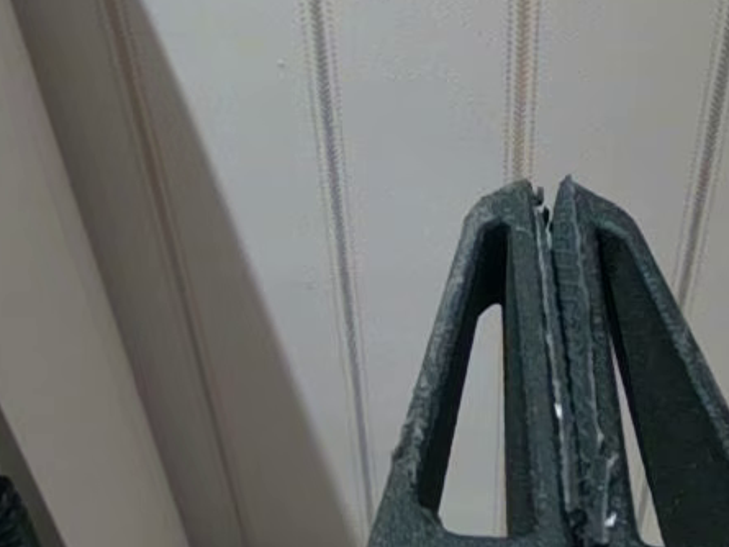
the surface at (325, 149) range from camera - 664 mm.
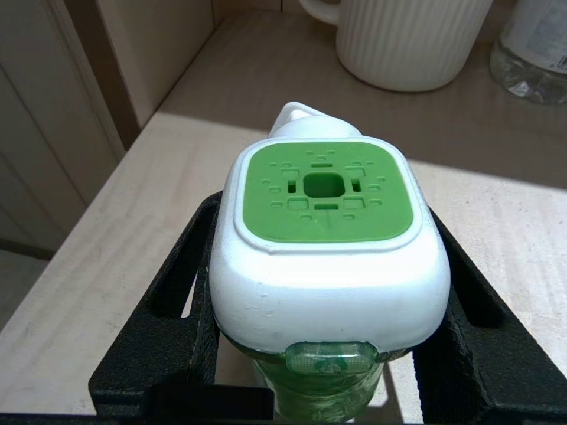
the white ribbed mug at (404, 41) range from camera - 225 mm.
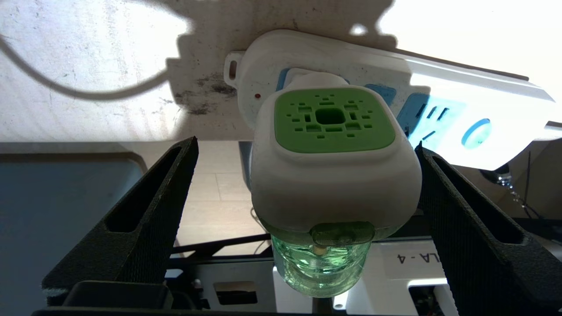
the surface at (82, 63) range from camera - 150 mm.
